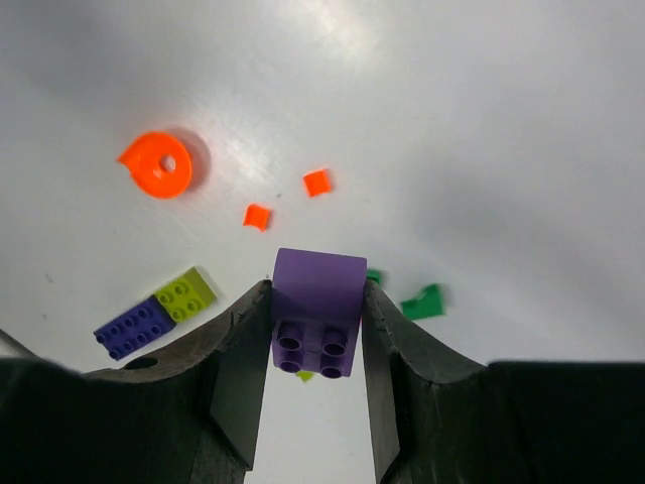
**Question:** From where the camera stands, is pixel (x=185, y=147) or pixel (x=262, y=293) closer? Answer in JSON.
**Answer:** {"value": "pixel (x=262, y=293)"}

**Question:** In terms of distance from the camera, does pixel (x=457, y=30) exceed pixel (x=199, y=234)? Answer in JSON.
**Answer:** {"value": false}

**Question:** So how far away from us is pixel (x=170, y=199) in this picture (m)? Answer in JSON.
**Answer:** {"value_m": 0.304}

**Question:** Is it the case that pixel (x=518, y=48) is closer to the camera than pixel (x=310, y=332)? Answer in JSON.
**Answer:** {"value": false}

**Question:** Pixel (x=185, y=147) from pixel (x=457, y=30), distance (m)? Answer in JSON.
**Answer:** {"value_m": 0.200}

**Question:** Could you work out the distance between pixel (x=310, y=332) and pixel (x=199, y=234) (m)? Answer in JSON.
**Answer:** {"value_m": 0.197}

